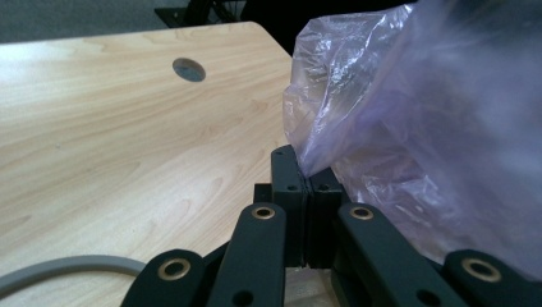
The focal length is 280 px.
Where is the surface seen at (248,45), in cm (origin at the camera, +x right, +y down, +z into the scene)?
(-4.2, -20.5, 52.6)

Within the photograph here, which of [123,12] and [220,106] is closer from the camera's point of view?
[220,106]

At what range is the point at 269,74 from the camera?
1.656ft

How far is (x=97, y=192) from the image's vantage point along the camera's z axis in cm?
25.5

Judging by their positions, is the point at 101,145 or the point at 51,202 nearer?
the point at 51,202

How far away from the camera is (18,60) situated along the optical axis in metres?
0.289

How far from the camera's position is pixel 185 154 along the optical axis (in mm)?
325

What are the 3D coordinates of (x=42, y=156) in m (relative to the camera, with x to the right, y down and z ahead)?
(-0.207, 0.003, 0.250)

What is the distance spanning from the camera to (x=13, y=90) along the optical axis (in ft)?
0.885

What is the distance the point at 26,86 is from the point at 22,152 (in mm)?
80

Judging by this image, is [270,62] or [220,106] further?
[270,62]

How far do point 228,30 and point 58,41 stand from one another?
0.278m

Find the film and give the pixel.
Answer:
[358, 128]

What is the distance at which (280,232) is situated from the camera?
0.210 feet

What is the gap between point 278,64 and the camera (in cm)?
53.8

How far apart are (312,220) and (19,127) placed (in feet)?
0.992

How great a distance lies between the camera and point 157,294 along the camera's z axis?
4.8cm

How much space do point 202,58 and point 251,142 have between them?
0.166 m
